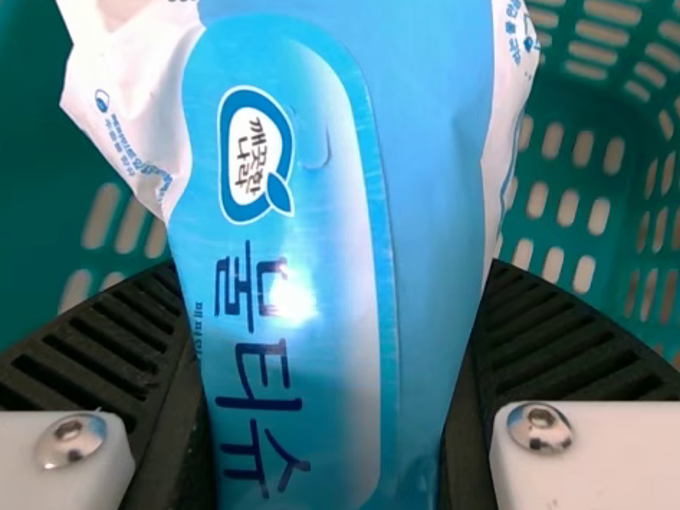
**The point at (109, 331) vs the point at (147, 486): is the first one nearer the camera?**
no

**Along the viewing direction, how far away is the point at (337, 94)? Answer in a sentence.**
The depth is 7.7 cm.

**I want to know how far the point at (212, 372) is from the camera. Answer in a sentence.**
The depth is 8.8 cm.

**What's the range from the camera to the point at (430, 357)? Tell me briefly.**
Roughly 8.7 cm from the viewpoint.

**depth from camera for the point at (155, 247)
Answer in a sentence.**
That's 25.4 cm.

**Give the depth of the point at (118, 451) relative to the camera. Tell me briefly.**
About 7.0 cm.

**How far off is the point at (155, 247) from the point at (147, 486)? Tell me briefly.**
Approximately 19.2 cm.

